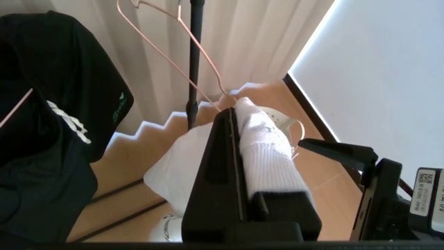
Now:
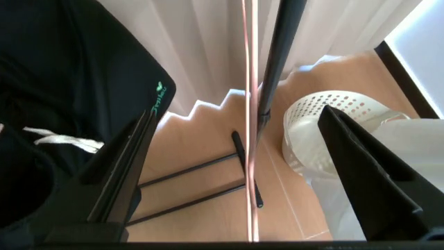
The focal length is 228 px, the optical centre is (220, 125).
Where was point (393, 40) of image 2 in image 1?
[292, 73]
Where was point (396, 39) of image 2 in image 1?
[294, 72]
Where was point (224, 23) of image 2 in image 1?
[164, 54]
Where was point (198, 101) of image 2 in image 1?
[143, 121]
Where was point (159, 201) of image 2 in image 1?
[107, 216]
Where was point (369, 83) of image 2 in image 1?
[281, 104]
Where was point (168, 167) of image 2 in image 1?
[115, 183]
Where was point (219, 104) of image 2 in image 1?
[163, 124]
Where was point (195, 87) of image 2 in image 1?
[142, 109]
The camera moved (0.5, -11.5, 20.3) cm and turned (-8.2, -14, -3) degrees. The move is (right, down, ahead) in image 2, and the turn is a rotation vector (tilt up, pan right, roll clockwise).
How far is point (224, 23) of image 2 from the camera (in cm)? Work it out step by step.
Match in image 1: (164, 54)
Lens distortion: small
With the camera's turn undone = (164, 54) rotated by (8.2, 14, 3) degrees = (224, 17)
Disparity in y = 17 - 23 = -6 px, too small to triangulate
Estimated depth ≈ 78.7 cm
